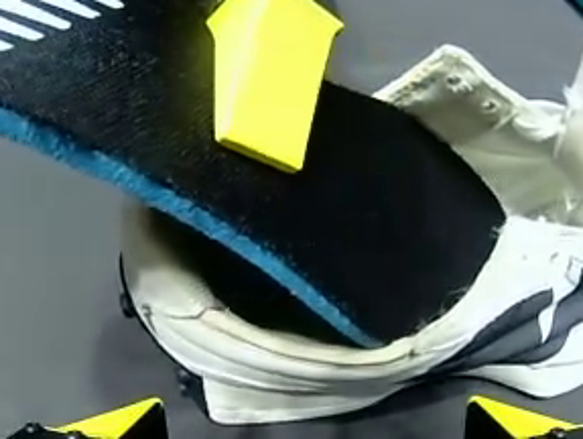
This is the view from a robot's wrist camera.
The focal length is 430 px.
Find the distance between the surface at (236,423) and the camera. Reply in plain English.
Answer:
The surface at (236,423) is at a depth of 6.9 inches.
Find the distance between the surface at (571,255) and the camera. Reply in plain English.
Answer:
The surface at (571,255) is at a depth of 4.7 inches.
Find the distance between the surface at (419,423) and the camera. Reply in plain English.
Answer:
The surface at (419,423) is at a depth of 6.7 inches.
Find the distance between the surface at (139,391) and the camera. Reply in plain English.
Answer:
The surface at (139,391) is at a depth of 7.5 inches.
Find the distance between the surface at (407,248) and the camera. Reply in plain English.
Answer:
The surface at (407,248) is at a depth of 4.1 inches.
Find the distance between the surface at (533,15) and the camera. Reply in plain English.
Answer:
The surface at (533,15) is at a depth of 14.0 inches.
